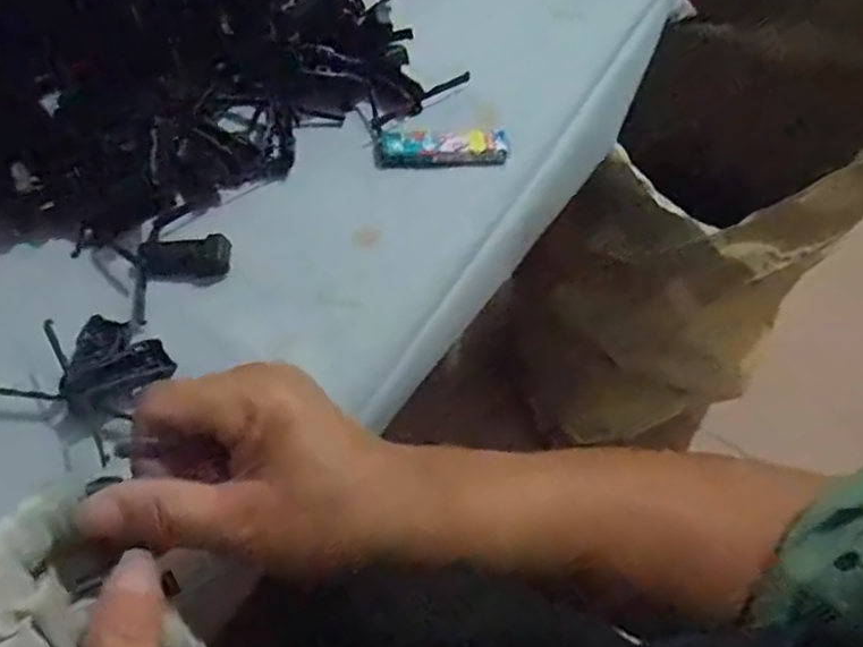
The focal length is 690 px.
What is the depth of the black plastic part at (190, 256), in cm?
38.4
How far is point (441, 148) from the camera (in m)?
0.431
